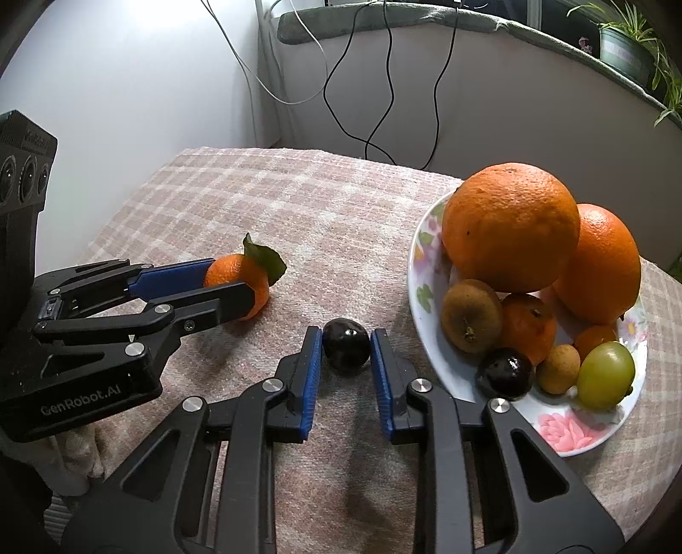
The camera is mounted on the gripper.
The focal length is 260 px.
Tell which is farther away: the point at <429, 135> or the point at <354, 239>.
point at <429, 135>
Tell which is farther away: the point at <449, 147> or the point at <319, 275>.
point at <449, 147>
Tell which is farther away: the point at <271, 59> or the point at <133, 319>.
point at <271, 59>
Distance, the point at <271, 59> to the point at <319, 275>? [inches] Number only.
21.3
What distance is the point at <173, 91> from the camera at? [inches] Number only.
11.1
